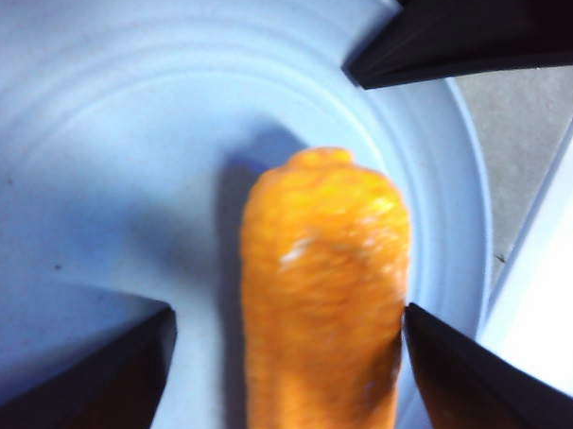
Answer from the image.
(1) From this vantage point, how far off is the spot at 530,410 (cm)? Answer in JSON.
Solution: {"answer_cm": 7.1}
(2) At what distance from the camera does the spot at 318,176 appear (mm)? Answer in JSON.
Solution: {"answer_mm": 111}
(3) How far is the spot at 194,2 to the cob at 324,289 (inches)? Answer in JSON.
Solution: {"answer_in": 3.4}
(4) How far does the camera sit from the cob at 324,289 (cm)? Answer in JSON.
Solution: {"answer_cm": 10.8}
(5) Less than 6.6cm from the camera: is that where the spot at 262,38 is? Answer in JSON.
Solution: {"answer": false}
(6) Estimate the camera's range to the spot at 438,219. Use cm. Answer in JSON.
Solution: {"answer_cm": 18.8}
